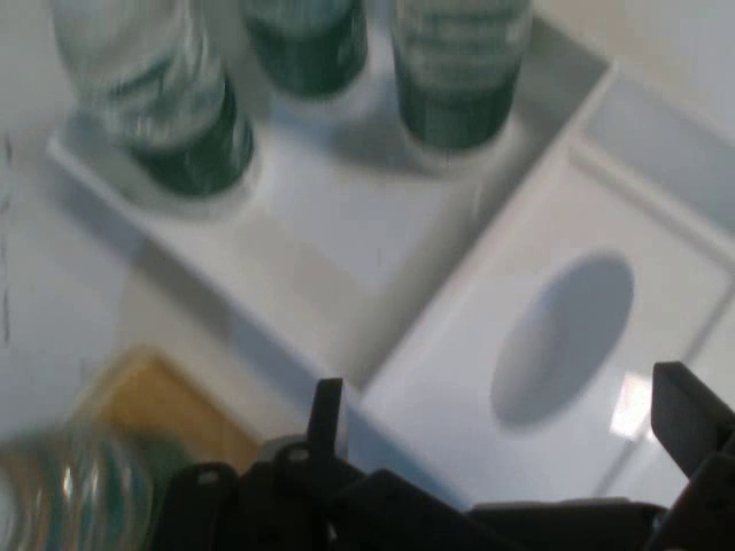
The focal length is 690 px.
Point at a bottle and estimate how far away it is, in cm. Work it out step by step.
Pixel: (457, 48)
Edge pixels: (396, 75), (517, 75)
Apparent size = 517 - 396 = 121 px
True size ≈ 5.4 cm
Depth = focal length · true size / apparent size = 690 · 5.4 / 121 = 30.8 cm
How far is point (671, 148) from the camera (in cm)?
39.6
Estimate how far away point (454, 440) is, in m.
0.32
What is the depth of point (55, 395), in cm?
39.4
